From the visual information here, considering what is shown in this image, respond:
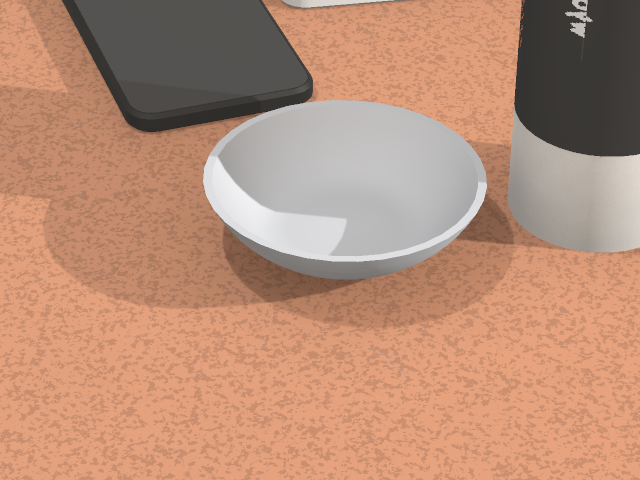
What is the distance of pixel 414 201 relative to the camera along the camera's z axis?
33.82 inches

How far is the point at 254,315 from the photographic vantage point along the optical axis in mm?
814

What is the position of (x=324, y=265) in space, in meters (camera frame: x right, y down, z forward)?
(0.001, 0.008, 0.801)

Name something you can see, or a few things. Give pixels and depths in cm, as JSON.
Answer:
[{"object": "bowl", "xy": [344, 187], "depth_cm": 86.8}]

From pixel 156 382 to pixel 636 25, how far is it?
19.2 centimetres

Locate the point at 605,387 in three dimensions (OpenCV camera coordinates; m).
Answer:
(0.091, 0.047, 0.787)

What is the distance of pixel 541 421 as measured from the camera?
0.77m

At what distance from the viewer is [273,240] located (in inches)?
33.11

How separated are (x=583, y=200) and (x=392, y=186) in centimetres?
7.2

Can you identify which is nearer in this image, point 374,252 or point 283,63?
point 374,252

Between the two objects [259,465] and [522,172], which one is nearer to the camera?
[259,465]

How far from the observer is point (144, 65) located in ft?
3.03

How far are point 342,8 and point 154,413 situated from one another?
0.26 meters

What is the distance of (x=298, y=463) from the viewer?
29.72 inches

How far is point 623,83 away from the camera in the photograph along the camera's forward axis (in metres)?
0.81

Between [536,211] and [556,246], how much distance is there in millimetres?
14

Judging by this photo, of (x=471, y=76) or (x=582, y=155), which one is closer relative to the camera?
(x=582, y=155)

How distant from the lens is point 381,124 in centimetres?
87.2
